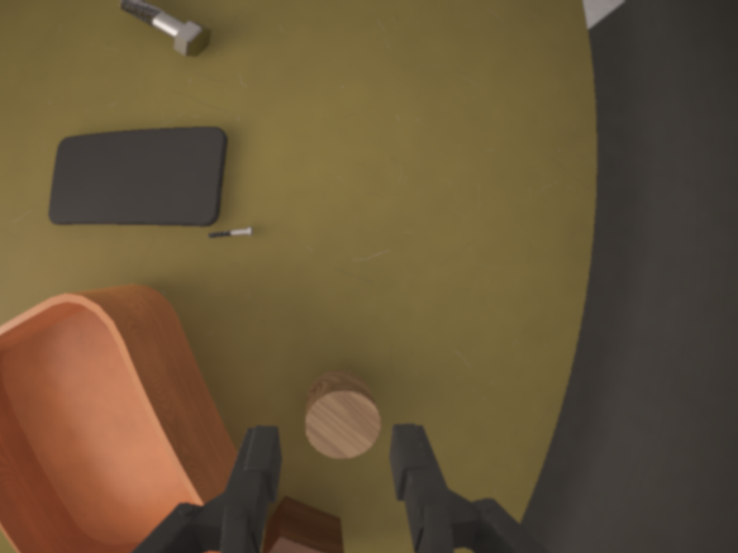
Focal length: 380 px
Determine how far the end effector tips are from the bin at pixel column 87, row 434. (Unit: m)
around 0.251 metres
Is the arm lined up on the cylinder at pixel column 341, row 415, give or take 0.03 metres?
nope
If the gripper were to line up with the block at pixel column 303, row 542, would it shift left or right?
left
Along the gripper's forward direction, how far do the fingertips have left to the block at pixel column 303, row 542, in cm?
around 4.5 centimetres
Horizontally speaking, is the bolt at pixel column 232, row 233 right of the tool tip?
nope
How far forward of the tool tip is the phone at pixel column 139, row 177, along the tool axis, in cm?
around 14.7 centimetres
